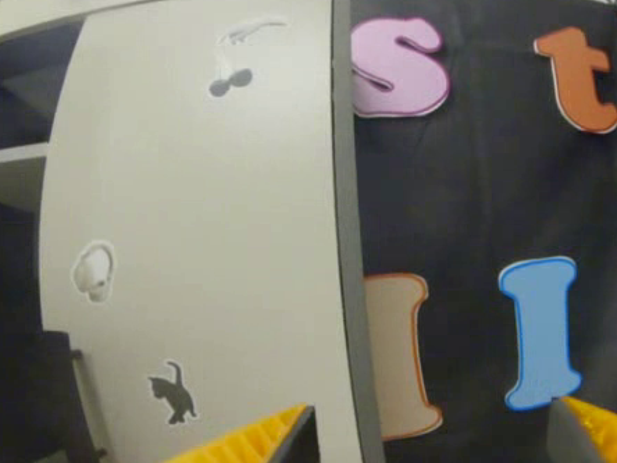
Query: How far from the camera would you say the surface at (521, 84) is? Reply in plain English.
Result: Along the camera's viewing axis, the surface at (521, 84) is 696 mm out.
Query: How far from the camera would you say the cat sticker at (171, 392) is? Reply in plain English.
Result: Along the camera's viewing axis, the cat sticker at (171, 392) is 315 mm out.
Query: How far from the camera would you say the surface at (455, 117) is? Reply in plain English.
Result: Along the camera's viewing axis, the surface at (455, 117) is 696 mm out.
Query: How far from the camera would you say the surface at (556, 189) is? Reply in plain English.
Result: Along the camera's viewing axis, the surface at (556, 189) is 677 mm out.
